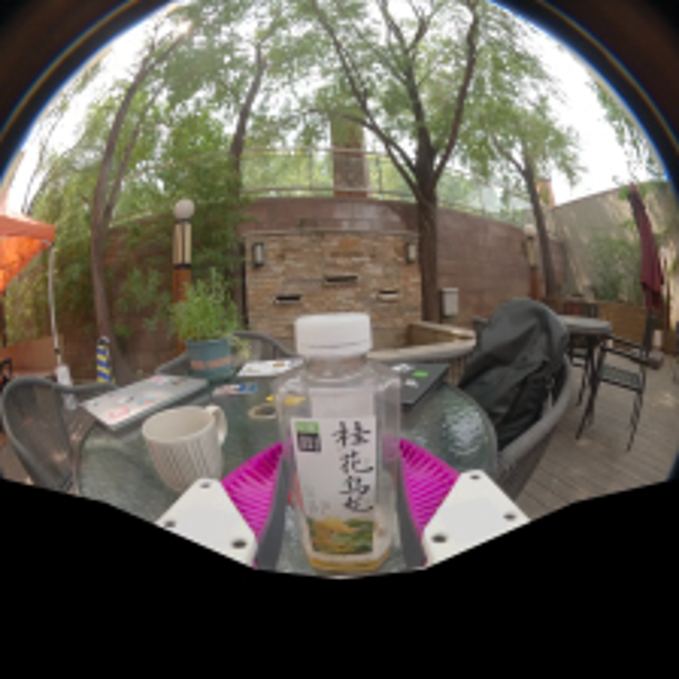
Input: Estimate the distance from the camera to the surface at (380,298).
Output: About 11.9 feet.
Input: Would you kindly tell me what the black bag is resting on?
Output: A chair
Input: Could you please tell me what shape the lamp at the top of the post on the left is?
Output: The lamp at the top of the post is round, like a ball.
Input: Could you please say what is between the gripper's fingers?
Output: A clear plastic bottle with a white cap
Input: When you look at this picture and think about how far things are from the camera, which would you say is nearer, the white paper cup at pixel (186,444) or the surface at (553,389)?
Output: The white paper cup at pixel (186,444) is the nearer one.
